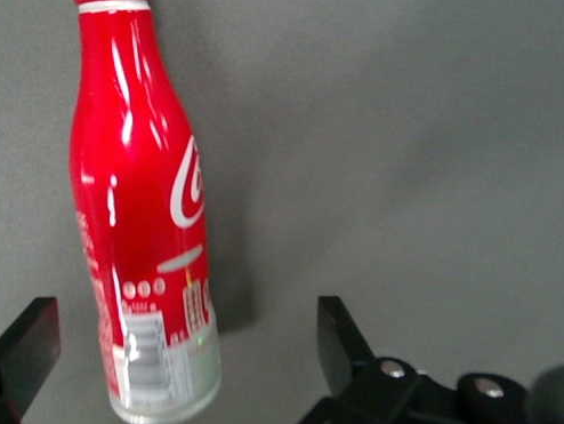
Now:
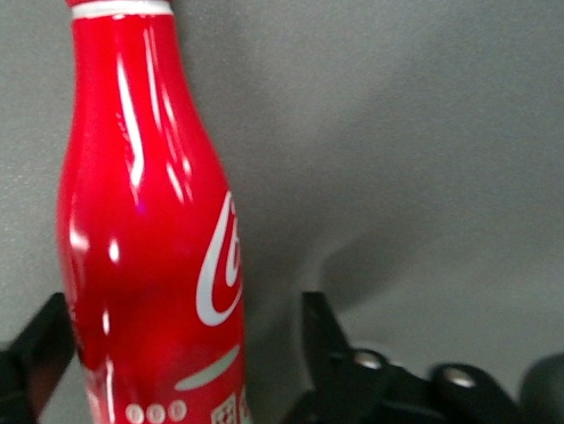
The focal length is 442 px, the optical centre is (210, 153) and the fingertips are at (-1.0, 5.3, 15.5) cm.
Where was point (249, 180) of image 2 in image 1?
[209, 132]
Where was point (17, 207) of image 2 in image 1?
[31, 158]
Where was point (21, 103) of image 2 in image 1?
[33, 76]
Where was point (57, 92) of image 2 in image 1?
[61, 67]
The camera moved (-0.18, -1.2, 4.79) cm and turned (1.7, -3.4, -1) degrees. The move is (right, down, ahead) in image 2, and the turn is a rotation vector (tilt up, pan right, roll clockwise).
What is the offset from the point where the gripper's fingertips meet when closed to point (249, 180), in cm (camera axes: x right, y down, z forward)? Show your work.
Same point in image 1: (209, 132)
Lens distortion: small
With the camera's turn undone = (209, 132) rotated by (-1.7, 3.4, 1) degrees = (235, 145)
Disparity in y = 145 - 180 = -35 px
Pixels from centre = 145 - 153 = -8 px
Depth = (focal length * move down - pixels from centre * move ahead) / disparity = (442 * (-1.2) - (-8) * 4.79) / (-35) = (-530.4 - (-38.32)) / (-35) = -492.08 / (-35) = 14.1 cm
Right of the camera = (x - centre x) * depth / focal length = (249 - 210) * 14.1 / 442 = 1.2 cm
Down from the camera = (y - centre y) * depth / focal length = (180 - 153) * 14.1 / 442 = 0.9 cm
Offset = (right, down, depth) - fingertips = (1.2, 0.9, 14.1) - (-1.0, 5.3, 15.5) = (2.2, -4.4, -1.4) cm
Would closing now pinch that exact spot? no
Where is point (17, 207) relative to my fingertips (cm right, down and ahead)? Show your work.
Same point in image 1: (31, 158)
Lens distortion: small
With the camera's turn undone = (31, 158) rotated by (-1.7, 3.4, 1) degrees = (61, 168)
Disparity in x = 61 - 17 = 44 px
Pixels from centre = 61 - 210 = -149 px
Depth = (focal length * move right - pixels from centre * move ahead) / disparity = (442 * (-0.18) - (-149) * 4.79) / 44 = (-79.56 - (-713.71)) / 44 = 634.15 / 44 = 14.4 cm
Right of the camera = (x - centre x) * depth / focal length = (17 - 210) * 14.4 / 442 = -6.3 cm
Down from the camera = (y - centre y) * depth / focal length = (207 - 153) * 14.4 / 442 = 1.8 cm
Offset = (right, down, depth) - fingertips = (-6.3, 1.8, 14.4) - (-1.0, 5.3, 15.5) = (-5.3, -3.5, -1.1) cm
Would closing now pinch that exact spot? no
